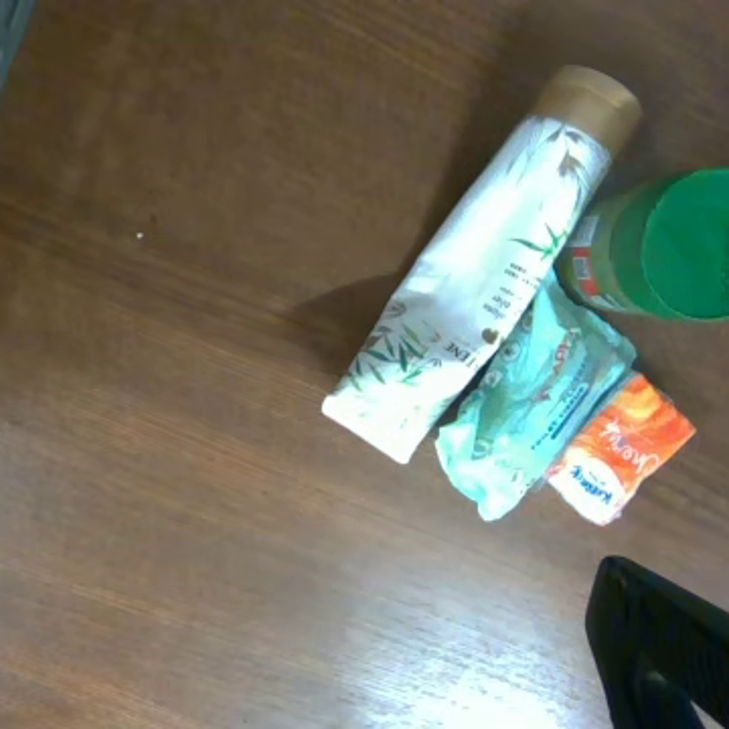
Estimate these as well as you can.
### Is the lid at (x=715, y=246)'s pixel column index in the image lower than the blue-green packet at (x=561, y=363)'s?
No

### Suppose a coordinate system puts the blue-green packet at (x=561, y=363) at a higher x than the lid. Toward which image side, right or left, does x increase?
Left

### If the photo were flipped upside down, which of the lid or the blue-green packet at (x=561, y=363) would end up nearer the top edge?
The blue-green packet

